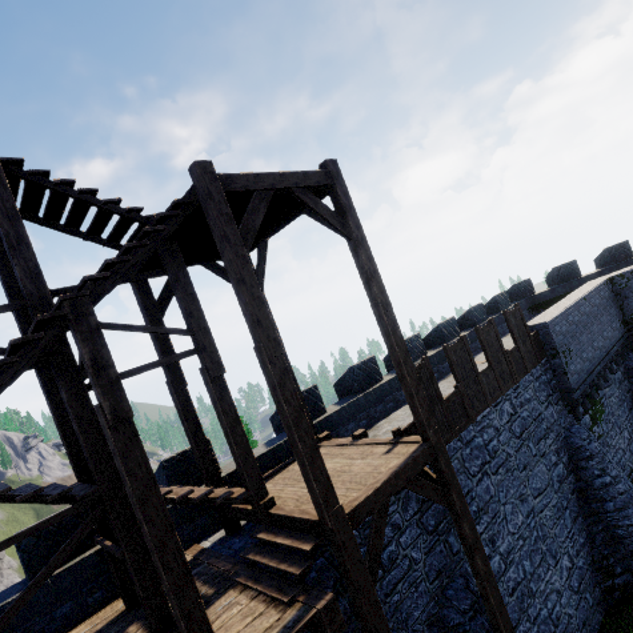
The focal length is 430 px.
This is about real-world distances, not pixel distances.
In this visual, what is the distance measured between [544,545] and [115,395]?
12.8m

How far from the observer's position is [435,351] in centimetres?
1756

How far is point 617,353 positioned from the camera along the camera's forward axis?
1943 cm

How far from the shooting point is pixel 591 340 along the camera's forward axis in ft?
56.4

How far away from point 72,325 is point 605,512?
16687mm

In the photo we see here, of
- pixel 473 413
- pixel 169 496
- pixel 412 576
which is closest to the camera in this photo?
pixel 169 496

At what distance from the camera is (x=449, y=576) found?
951 centimetres

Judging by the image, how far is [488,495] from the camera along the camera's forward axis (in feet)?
36.7

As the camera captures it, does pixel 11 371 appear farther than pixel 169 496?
No

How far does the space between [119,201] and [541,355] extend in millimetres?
14104

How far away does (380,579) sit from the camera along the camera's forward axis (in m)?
8.27

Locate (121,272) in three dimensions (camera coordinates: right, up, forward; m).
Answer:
(-2.73, 0.61, 5.94)

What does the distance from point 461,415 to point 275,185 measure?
25.1 feet

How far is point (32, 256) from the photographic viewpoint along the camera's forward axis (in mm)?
6714

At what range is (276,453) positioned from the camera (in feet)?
37.8

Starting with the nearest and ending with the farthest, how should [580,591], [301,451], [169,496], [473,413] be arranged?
[301,451] → [169,496] → [473,413] → [580,591]

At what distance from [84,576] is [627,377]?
2268 cm

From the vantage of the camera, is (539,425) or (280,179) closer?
(280,179)

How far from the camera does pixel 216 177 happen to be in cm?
679

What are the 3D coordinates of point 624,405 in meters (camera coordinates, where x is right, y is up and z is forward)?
(13.64, -3.99, 19.07)

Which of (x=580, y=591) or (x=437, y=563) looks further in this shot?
(x=580, y=591)

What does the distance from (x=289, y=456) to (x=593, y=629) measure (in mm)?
10821

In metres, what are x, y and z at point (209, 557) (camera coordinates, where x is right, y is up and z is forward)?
(-2.18, -4.93, 8.46)
